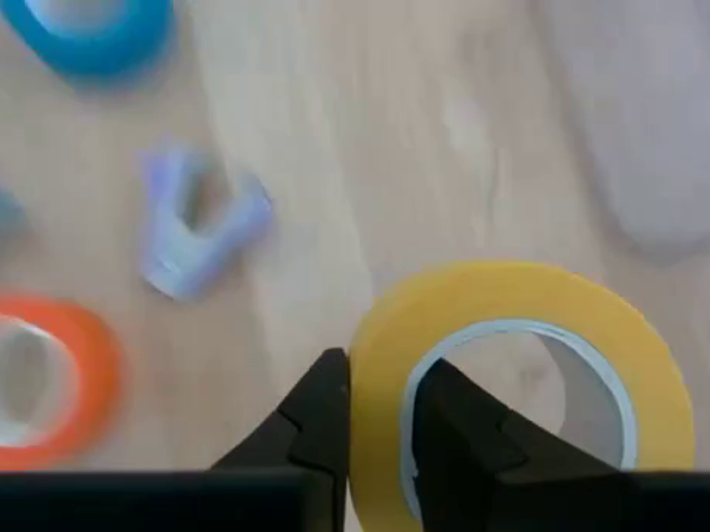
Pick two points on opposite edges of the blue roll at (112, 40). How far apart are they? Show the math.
Physical size ≈ 5.3 cm
Opposite edges: (25, 40), (169, 40)
Size in the image = 169 − 25 = 144 px
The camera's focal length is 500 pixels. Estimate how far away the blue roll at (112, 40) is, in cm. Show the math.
Depth = focal length × physical size ÷ size in the image = 500 × 5.3 ÷ 144 = 18.4 cm
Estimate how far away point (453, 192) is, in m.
0.206
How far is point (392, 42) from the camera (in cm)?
21.3
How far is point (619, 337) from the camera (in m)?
0.091
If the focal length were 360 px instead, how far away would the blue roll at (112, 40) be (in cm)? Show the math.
Depth = focal length × physical size ÷ size in the image = 360 × 5.3 ÷ 144 = 13.2 cm
